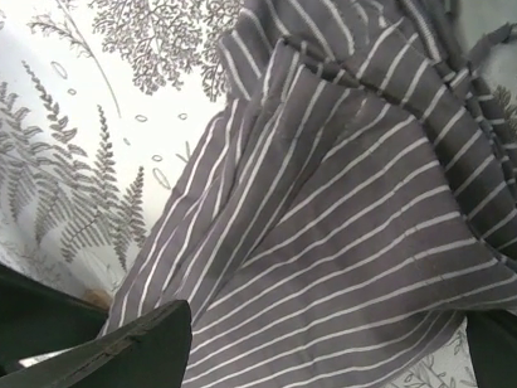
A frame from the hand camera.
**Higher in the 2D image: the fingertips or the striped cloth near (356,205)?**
The striped cloth near (356,205).

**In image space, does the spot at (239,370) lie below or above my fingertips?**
Below.

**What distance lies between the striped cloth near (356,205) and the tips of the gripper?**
1.3 inches.

